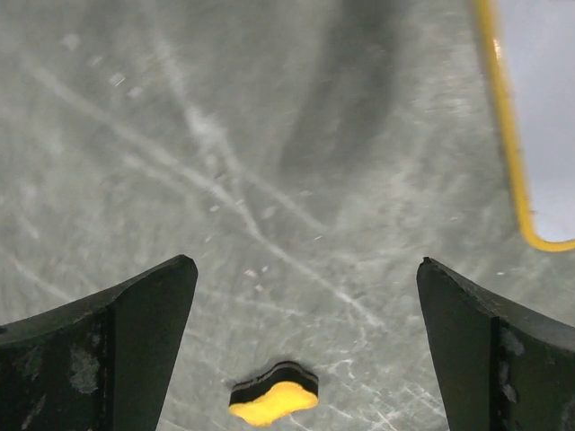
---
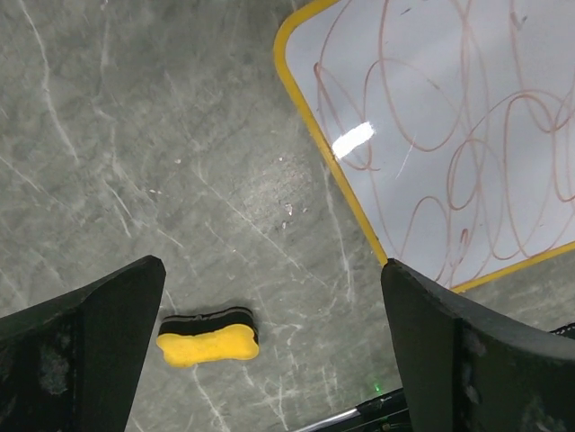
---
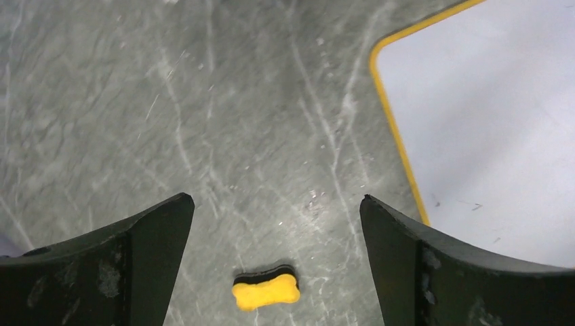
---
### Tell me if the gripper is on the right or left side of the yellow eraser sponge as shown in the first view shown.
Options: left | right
right

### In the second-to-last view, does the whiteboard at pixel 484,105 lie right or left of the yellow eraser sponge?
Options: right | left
right

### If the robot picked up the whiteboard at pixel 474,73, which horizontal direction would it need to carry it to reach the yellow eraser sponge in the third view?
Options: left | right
left

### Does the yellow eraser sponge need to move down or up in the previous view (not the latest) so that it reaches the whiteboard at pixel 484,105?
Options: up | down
up

